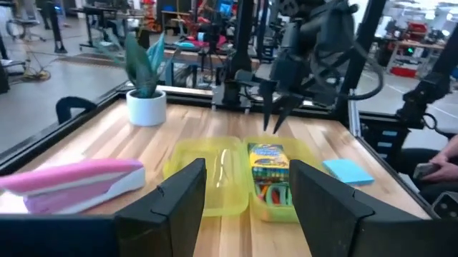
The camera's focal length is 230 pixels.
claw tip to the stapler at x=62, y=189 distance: 0.305 metres
